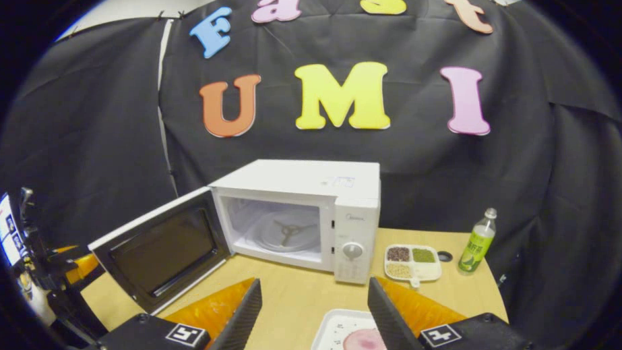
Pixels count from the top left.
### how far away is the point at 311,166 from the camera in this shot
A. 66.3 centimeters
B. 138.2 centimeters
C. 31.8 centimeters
A

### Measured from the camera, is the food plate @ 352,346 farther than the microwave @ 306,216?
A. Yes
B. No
B

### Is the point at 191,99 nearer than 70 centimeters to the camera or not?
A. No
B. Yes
A

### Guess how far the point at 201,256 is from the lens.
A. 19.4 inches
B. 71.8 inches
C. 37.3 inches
A

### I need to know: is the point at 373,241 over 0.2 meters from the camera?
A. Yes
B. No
A

